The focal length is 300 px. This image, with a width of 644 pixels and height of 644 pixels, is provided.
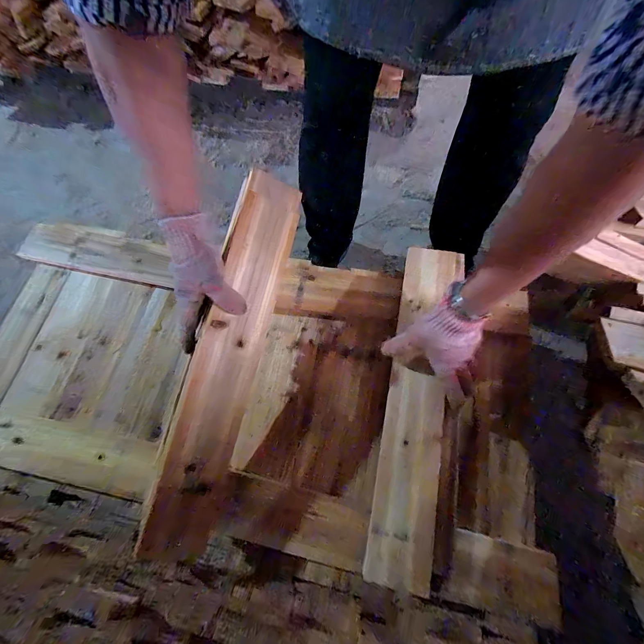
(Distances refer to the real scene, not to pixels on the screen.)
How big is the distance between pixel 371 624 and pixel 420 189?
1.01 meters

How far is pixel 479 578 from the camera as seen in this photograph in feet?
1.35

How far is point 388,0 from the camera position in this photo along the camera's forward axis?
374mm

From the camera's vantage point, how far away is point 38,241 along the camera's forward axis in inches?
25.41

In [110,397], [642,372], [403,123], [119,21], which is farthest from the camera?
[403,123]

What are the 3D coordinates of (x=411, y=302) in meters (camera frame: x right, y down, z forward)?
(0.150, -0.032, 0.502)

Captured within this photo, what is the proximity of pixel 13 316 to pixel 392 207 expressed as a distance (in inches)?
37.62

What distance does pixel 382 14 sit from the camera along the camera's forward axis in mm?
383

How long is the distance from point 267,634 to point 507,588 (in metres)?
0.32

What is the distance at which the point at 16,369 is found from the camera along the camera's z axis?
1.804ft

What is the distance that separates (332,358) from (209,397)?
227 millimetres

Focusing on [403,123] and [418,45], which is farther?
[403,123]

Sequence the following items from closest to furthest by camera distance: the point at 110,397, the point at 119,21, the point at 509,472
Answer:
the point at 119,21 < the point at 509,472 < the point at 110,397

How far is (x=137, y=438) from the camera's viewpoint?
1.636 feet

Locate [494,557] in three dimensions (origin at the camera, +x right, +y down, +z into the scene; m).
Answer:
(0.244, 0.334, 0.425)

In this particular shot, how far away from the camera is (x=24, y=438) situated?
20.07 inches

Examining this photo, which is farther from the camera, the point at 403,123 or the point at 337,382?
the point at 403,123

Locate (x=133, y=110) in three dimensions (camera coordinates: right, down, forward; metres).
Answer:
(-0.186, -0.210, 0.298)

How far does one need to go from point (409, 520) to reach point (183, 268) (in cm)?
44.6

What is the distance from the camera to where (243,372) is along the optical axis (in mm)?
418

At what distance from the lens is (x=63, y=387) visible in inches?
21.15

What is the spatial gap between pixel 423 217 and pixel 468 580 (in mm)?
851

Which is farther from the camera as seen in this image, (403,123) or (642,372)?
(403,123)
